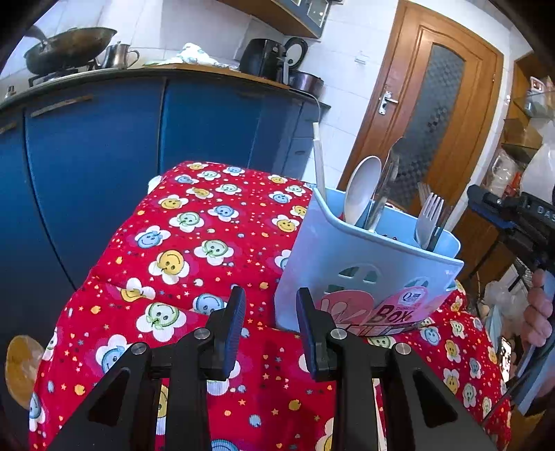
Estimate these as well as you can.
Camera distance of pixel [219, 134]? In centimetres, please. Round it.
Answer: 69 cm
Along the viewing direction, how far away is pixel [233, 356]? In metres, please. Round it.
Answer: 0.08 m
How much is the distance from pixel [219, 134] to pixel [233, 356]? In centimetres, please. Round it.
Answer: 76 cm
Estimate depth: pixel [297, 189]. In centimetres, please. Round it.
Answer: 40 cm
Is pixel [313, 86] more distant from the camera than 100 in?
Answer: no
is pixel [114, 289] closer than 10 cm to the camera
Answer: no
